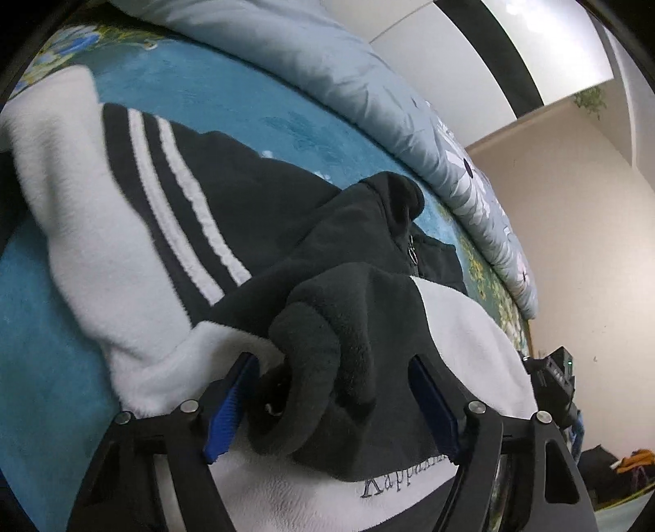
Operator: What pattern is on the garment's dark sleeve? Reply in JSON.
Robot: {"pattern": "white stripes"}
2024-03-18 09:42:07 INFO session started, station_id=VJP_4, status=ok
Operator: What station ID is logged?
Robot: VJP_4
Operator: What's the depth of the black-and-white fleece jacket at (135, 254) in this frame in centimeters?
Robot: 6.9
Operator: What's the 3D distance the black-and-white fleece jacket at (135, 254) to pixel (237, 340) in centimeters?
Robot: 5.8
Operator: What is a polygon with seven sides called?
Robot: A polygon with seven sides is called a heptagon.
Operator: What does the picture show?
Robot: A black gripper reaches toward a crumpled dark grey and white fleece garment on a blue bed cover, with a rolled-back light blue quilt behind it.
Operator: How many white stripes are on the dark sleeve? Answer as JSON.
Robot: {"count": 2}
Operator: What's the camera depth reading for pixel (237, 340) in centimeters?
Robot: 10.5
